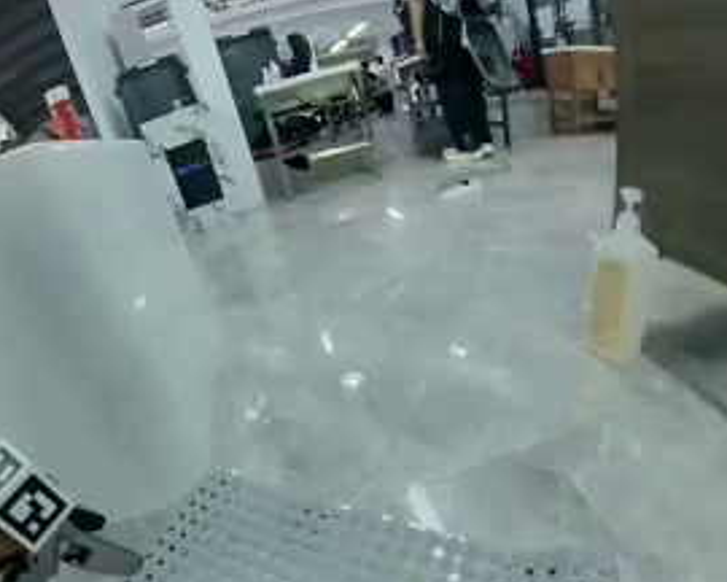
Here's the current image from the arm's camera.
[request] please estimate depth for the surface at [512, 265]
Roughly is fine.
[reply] Approximately 1.19 meters.
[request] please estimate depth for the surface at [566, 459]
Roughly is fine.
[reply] Approximately 0.54 meters.
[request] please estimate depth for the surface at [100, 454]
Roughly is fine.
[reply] Approximately 0.49 meters.
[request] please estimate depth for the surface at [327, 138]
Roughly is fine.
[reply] Approximately 3.52 meters.
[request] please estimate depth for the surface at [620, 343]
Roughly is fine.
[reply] Approximately 0.70 meters.
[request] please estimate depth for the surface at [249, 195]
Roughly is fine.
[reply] Approximately 2.98 meters.
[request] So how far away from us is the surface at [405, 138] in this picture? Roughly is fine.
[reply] Approximately 3.74 meters.
